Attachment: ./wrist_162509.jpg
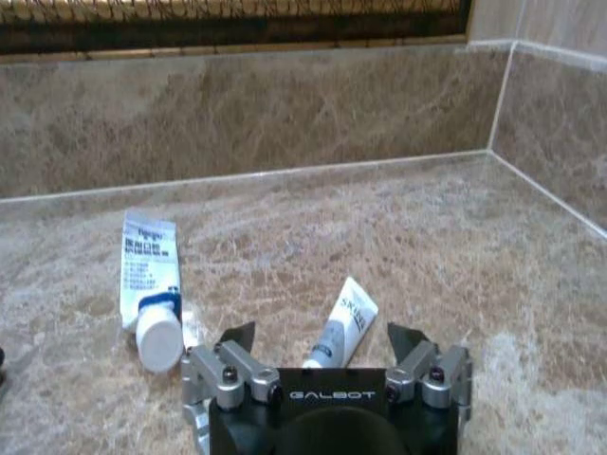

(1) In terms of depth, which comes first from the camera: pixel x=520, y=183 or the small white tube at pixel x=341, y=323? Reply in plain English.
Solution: It's the small white tube at pixel x=341, y=323.
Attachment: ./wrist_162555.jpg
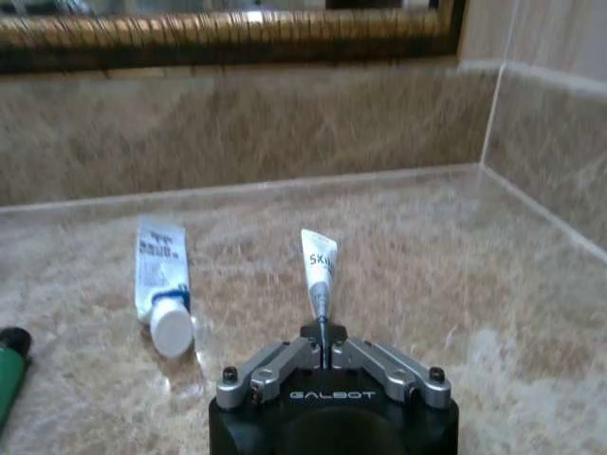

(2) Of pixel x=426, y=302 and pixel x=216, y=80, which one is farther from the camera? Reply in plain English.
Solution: Pixel x=216, y=80 sits farther back.
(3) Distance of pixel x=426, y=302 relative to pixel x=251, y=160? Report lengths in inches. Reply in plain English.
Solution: Just about 11.2 inches.
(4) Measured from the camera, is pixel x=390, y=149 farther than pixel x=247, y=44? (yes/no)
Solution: yes
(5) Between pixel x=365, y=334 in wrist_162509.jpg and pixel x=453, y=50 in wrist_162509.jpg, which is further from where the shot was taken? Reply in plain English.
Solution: Pixel x=453, y=50 in wrist_162509.jpg is more distant.
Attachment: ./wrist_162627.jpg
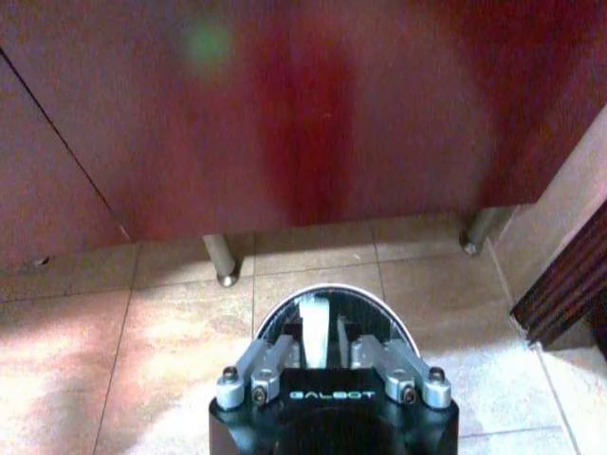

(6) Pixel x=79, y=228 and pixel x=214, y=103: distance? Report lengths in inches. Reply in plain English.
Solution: Straight line: 13.0 inches.
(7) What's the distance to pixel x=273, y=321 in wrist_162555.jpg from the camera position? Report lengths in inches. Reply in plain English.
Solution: The depth is 10.9 inches.
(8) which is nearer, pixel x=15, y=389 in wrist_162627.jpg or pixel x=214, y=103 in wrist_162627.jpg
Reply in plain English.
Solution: Pixel x=214, y=103 in wrist_162627.jpg sits closer.
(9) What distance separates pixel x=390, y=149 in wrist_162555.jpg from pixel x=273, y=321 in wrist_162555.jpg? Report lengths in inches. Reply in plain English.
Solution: I'd say 12.1 inches.
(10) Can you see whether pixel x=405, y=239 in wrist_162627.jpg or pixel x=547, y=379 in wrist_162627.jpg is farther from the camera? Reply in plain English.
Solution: pixel x=405, y=239 in wrist_162627.jpg
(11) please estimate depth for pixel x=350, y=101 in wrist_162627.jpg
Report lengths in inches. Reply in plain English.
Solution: The depth is 16.1 inches.
